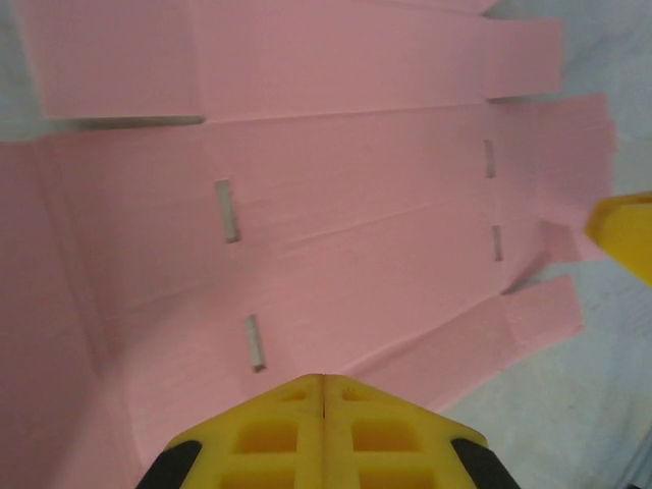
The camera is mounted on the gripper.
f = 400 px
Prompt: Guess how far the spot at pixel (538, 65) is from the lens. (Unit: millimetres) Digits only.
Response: 225

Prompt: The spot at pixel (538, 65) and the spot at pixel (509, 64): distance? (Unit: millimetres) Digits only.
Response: 28

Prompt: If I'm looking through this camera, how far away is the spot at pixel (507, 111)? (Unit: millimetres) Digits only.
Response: 213

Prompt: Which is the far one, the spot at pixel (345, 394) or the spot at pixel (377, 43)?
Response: spot at pixel (377, 43)

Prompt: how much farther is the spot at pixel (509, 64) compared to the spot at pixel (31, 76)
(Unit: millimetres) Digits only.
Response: 115

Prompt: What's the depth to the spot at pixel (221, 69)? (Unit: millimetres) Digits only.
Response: 123

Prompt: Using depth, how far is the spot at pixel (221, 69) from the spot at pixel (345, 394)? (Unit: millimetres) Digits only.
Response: 101

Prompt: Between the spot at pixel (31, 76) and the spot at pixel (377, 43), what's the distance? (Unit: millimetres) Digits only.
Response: 119

